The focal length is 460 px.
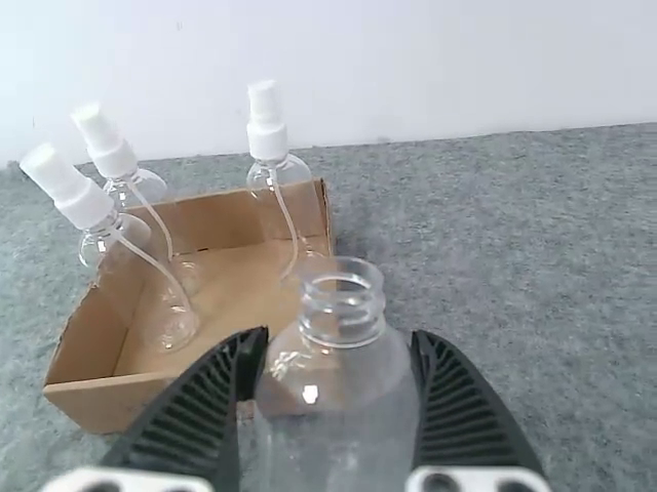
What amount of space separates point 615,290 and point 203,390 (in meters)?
0.280

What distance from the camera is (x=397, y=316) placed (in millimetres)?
303

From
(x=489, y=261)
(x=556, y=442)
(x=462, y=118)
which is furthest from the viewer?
(x=462, y=118)

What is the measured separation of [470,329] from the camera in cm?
28.8

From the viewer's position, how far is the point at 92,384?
0.249 meters

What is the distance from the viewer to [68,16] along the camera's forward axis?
40.2cm

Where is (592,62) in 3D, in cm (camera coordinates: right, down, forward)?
(22.4, -16.3, 40.8)

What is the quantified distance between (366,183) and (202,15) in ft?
0.656

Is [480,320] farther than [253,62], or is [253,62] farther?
[253,62]

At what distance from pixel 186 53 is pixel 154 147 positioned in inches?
4.45

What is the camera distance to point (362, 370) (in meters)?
0.113

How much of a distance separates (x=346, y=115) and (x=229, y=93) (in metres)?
0.115

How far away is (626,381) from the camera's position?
25.2 cm

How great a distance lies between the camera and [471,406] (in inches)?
3.70

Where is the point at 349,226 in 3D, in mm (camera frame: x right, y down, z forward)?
(9, -17, 371)

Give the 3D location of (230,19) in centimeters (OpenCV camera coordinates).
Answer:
(-9.2, -19.4, 39.7)

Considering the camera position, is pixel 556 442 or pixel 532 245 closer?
pixel 556 442

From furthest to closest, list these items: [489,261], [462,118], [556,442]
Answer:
1. [462,118]
2. [489,261]
3. [556,442]

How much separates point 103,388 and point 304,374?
0.606ft

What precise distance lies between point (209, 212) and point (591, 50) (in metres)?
0.352

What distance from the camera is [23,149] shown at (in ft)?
1.672

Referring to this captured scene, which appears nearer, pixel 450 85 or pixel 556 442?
pixel 556 442

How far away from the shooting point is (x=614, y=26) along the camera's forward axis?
1.267 feet
